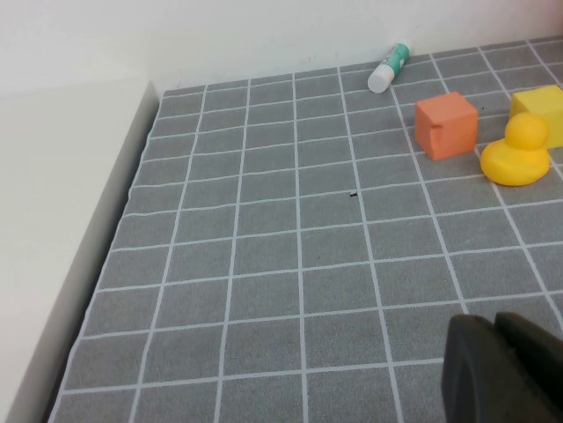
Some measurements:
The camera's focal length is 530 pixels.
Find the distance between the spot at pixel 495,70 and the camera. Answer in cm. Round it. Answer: The camera is 56 centimeters from the spot at pixel 495,70.
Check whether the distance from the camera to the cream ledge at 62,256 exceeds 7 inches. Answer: Yes
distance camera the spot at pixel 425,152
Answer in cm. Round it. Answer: I'd estimate 47 centimeters.
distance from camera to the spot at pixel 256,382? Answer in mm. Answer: It's 321 millimeters away.
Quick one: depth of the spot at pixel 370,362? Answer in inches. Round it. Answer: Around 12 inches.
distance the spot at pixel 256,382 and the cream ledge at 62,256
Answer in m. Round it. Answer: Approximately 0.20 meters.
